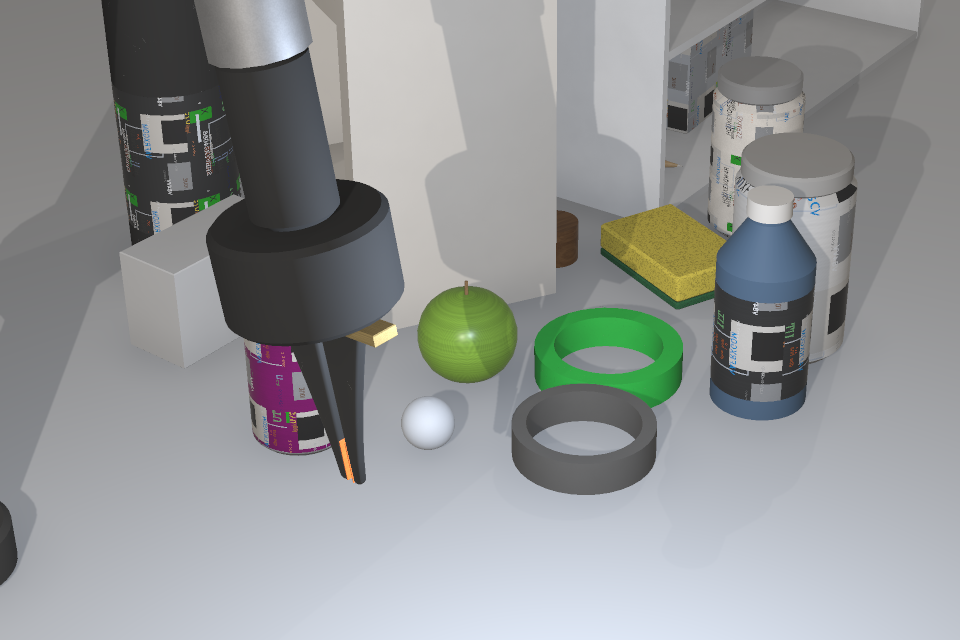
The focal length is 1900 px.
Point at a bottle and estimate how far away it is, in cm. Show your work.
Location: (763, 312)
Edges: (757, 419), (770, 185)
Span in pixels = sqrt((770 - 757)^2 + (419 - 185)^2) = 234 px
Physical span: about 16.0 cm
Distance = focal length * physical span / span in pixels = 1900 * 16.0 / 234 = 129.9 cm
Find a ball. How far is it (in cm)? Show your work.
Location: (428, 423)
Edges: (401, 423), (454, 423)
Span in pixels = 454 - 401 = 53 px
Physical span: about 3.5 cm
Distance = focal length * physical span / span in pixels = 1900 * 3.5 / 53 = 125.5 cm
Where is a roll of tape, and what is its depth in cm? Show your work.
Location: (616, 334)
Edges: (535, 342), (682, 365)
Span in pixels = sqrt((682 - 535)^2 + (365 - 342)^2) = 149 px
Physical span: about 10.4 cm
Distance = focal length * physical span / span in pixels = 1900 * 10.4 / 149 = 132.6 cm
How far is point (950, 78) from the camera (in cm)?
177.3
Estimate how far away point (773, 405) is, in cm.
127.8
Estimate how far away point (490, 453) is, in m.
1.255
